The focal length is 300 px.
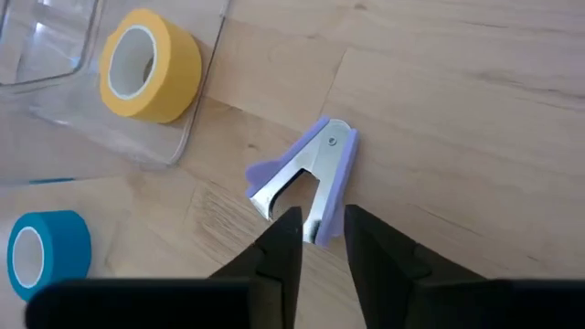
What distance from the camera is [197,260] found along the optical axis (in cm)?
17.4

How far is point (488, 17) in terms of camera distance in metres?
0.12

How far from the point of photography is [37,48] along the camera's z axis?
26.9 cm

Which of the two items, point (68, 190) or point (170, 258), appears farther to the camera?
point (68, 190)

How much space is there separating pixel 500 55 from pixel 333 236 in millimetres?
100

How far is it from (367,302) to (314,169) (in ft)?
0.20

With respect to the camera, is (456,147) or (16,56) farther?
(16,56)

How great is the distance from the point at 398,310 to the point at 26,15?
1.295 ft

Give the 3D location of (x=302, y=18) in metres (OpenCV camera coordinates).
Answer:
(0.004, -0.077, 0.153)

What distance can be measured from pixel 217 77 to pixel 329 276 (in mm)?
127

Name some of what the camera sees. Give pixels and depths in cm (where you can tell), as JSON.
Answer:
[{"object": "staple remover", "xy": [328, 157], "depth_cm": 12.7}, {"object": "clear tray", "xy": [55, 82]}]

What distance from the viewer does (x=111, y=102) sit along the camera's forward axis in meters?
0.17

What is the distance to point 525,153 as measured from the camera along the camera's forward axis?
0.11 meters

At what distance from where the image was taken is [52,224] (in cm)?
20.6

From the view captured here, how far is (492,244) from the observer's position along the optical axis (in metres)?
0.11

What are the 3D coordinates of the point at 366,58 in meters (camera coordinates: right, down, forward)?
(0.034, -0.050, 0.137)

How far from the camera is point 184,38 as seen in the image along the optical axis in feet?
0.54

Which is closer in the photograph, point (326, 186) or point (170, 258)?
point (326, 186)
